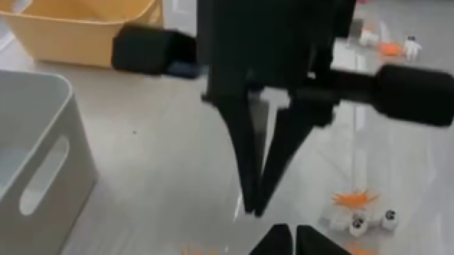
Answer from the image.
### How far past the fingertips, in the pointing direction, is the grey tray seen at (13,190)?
For the fingertips to be even with the grey tray seen at (13,190), the arm must advance 0.089 m.

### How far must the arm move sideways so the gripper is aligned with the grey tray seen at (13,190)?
The left/right displacement of the grey tray seen at (13,190) relative to the tool tip is 0.143 m left.

